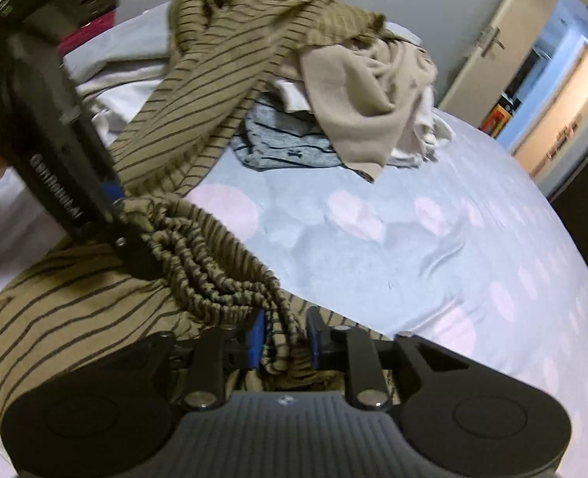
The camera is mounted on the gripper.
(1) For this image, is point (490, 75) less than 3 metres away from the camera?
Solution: yes
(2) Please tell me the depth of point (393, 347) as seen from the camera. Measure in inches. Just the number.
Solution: 3.3
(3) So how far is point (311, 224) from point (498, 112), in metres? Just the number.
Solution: 3.456
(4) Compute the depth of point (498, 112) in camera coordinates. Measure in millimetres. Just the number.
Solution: 2454
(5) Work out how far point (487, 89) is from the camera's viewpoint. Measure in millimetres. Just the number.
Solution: 1542
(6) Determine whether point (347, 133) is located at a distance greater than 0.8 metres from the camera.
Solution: no
